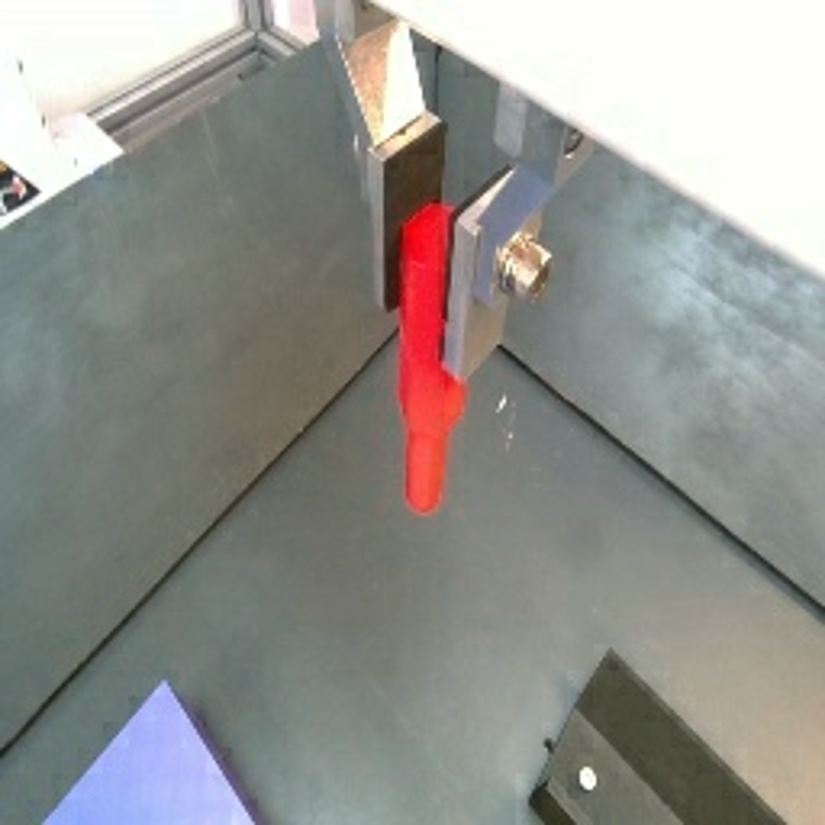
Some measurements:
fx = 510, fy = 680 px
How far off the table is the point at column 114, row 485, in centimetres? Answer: 5.7
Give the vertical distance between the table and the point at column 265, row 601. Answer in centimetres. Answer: 0.0
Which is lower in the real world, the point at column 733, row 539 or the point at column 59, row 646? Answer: point at column 733, row 539
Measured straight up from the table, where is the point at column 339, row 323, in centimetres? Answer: 3.9
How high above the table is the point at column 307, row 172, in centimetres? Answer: 11.6
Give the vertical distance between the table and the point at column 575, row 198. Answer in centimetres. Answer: 11.4
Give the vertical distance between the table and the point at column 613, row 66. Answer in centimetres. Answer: 33.7
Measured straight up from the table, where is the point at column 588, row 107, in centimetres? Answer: 33.3
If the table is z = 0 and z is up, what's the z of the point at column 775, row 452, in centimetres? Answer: 5.3
